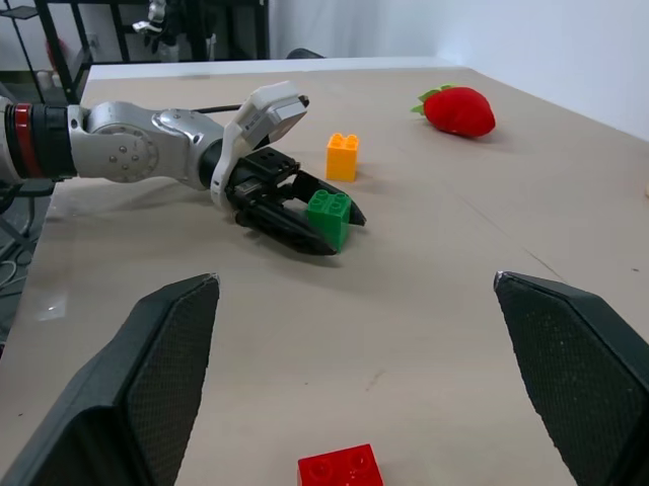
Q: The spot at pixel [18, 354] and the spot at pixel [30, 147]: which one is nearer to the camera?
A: The spot at pixel [18, 354].
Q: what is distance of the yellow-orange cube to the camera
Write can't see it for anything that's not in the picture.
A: 40.4 centimetres.
